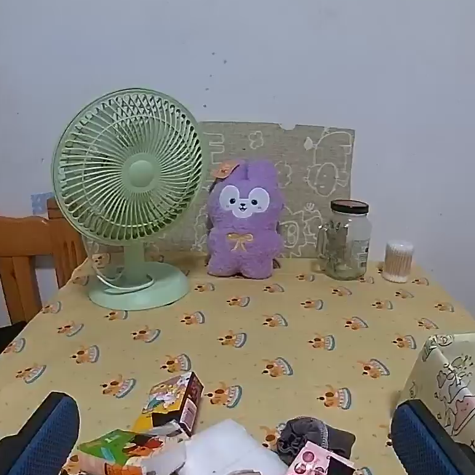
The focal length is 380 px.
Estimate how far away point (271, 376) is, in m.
0.42
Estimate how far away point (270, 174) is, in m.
0.70
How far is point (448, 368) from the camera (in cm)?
25.8
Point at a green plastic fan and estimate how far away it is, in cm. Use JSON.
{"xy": [128, 164], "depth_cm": 44.6}
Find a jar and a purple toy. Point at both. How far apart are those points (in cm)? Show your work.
Jar: pixel (343, 237), depth ~ 66.8 cm
Purple toy: pixel (247, 200), depth ~ 67.3 cm
Gap across the image ~ 18.6 cm
Depth gap = 67.3 - 66.8 = 0.5 cm
Straight-line distance = sqrt(gap across the image**2 + depth gap**2) = sqrt(18.6**2 + 0.5**2) = 18.6 cm
